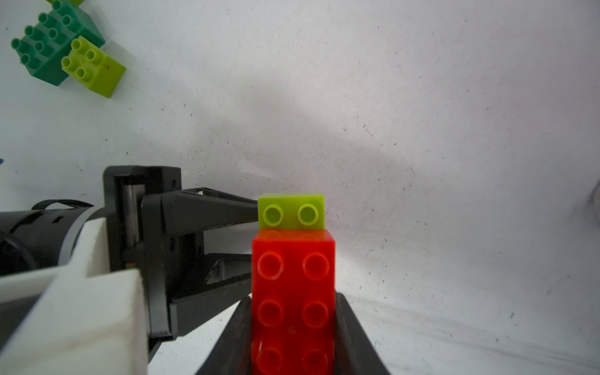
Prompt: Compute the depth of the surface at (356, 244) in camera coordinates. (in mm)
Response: 173 mm.

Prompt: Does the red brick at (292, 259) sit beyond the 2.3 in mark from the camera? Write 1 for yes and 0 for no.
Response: 1

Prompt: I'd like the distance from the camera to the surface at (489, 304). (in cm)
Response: 17 cm.

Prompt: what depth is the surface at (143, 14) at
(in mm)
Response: 189 mm.

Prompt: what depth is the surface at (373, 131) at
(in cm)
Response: 17 cm.

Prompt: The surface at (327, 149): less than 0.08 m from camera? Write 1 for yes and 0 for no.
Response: 0

